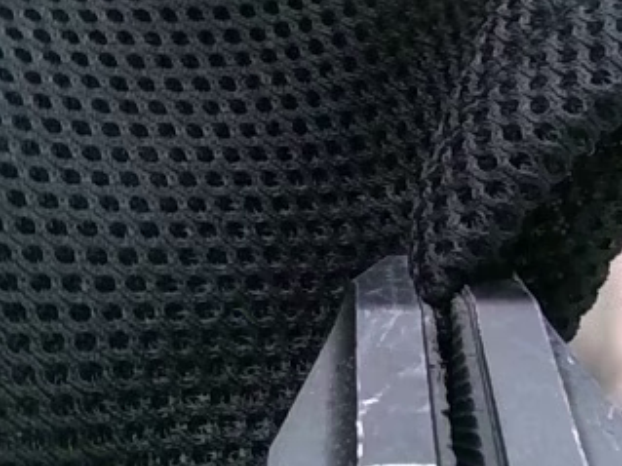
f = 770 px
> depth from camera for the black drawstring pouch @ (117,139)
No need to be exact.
About 10 centimeters.
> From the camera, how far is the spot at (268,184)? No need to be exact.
I'd say 11 centimeters.
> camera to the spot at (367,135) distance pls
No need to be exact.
Approximately 11 centimeters.
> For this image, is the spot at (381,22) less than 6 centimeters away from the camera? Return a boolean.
false
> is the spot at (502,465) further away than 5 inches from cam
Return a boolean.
false
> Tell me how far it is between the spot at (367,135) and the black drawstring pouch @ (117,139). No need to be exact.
Roughly 3 centimeters.
